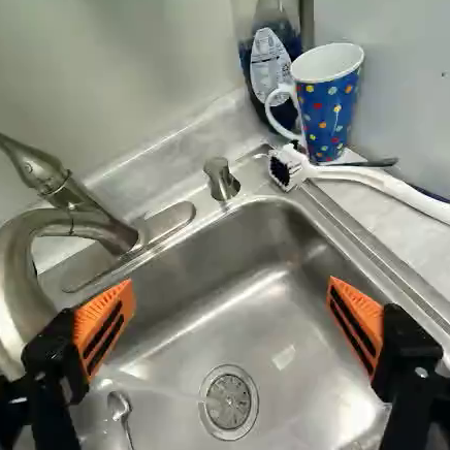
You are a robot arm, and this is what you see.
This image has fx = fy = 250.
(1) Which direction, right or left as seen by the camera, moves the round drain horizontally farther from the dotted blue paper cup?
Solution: Left.
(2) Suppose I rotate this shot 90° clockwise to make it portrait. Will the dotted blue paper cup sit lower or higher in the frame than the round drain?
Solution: Lower.
